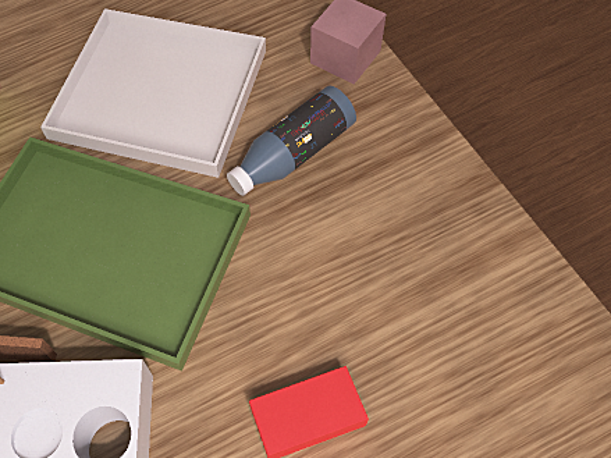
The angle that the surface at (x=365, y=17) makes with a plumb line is 90 degrees.
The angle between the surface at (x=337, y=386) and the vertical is 90 degrees.
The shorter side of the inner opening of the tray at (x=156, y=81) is 0.189 m.
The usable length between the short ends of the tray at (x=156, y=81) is 0.210 m.
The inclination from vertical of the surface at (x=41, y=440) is 90 degrees.
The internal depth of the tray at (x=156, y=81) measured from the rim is 0.020 m.
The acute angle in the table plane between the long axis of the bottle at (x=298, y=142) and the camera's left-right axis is 43 degrees.
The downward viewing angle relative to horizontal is 62 degrees.
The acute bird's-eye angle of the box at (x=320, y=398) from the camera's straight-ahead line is 67 degrees.
